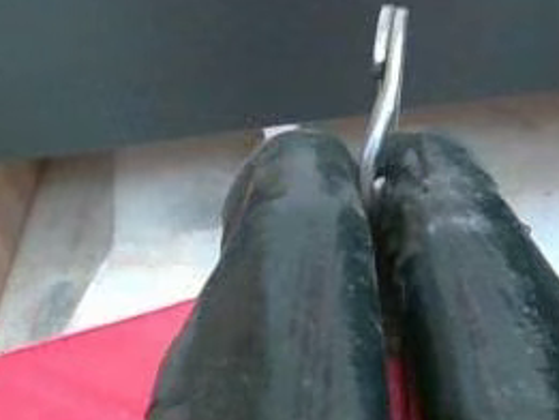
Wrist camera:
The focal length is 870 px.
In camera coordinates, the spot at pixel (371, 146) has a depth of 0.093 m.
Measured in 3D, the distance from the spot at pixel (67, 418) to the spot at pixel (440, 251) is 0.298 m.
The camera is separated from the spot at pixel (33, 208) by 1.172 m.
The z-distance from the camera to the spot at pixel (67, 418) is 0.339 m.
The vector from the spot at pixel (273, 144) to the spot at pixel (230, 273) has a length of 0.025 m.
The distance between the lens and the spot at pixel (440, 251) is 0.067 m.
